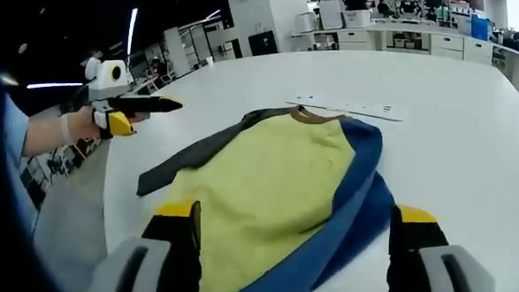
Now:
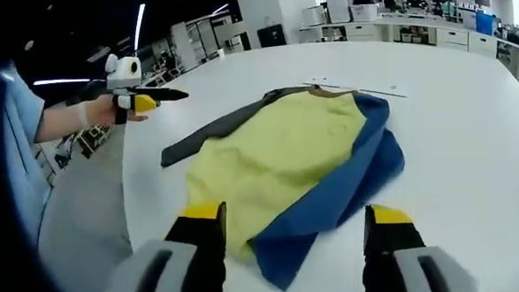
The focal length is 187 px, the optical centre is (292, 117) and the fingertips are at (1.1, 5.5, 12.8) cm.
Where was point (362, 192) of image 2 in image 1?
[343, 253]
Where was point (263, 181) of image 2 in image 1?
[236, 232]
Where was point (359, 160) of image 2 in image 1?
[344, 209]
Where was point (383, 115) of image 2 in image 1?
[375, 149]
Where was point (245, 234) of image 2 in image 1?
out of view
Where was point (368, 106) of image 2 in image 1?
[357, 136]
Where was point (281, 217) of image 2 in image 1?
[254, 283]
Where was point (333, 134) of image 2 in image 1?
[317, 170]
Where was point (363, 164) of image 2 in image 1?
[349, 215]
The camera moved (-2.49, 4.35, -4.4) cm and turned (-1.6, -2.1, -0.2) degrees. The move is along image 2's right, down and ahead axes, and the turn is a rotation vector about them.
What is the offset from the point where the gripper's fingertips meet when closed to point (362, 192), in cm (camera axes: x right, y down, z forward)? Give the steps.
Same point in image 1: (343, 253)
Lens distortion: too large to triangulate
Estimated depth ≈ 18.9 cm
Right of the camera ≈ 8.0 cm
Down from the camera ≈ 8.5 cm
From the fingertips = (right, down, depth) - fingertips = (8.0, 8.5, 18.9) - (1.1, 5.5, 12.8) = (6.9, 3.0, 6.1) cm
If I closed now, would that point be between the fingertips? no
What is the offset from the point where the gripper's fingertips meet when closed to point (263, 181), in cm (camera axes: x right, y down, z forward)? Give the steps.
Same point in image 1: (236, 232)
Lens distortion: too large to triangulate
Estimated depth ≈ 23.0 cm
Right of the camera ≈ -3.8 cm
Down from the camera ≈ 8.4 cm
From the fingertips = (right, down, depth) - fingertips = (-3.8, 8.4, 23.0) - (1.1, 5.5, 12.8) = (-4.9, 2.9, 10.2) cm
If I closed now, would that point be between the fingertips? no
